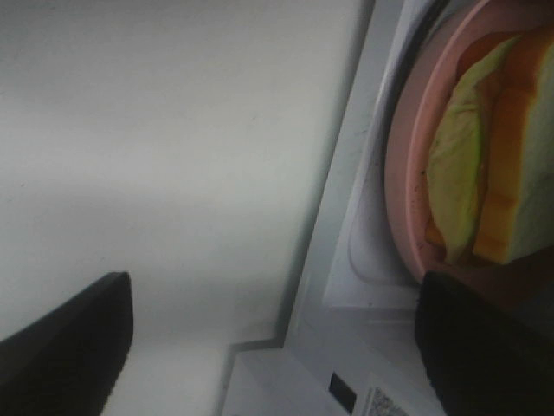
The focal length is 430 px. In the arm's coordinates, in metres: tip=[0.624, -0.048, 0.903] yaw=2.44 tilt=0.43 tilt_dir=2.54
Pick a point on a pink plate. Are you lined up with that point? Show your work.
Pink plate: pixel (429, 84)
Spot straight below the gripper: (160, 167)
Error right in the image ≈ 0.122 m
Error up in the image ≈ 0.051 m
Image right, in the arm's axes = (cos(yaw), sin(yaw)) = (cos(2.44), sin(2.44)) = (-0.764, 0.645)
Image up, in the arm's axes = (-sin(yaw), cos(yaw)) = (-0.645, -0.764)
Move = error right × image right + error up × image up = 0.122 × (-0.764, 0.645) + 0.051 × (-0.645, -0.764) = (-0.126, 0.040) m
Target = tip + move = (0.624, -0.048) + (-0.126, 0.040) = (0.498, -0.008) m
Distance to move = √((-0.126)² + 0.040²) = 0.132 m
Lined up (within 0.02 m)? 0.132 ≥ 0.02, so no
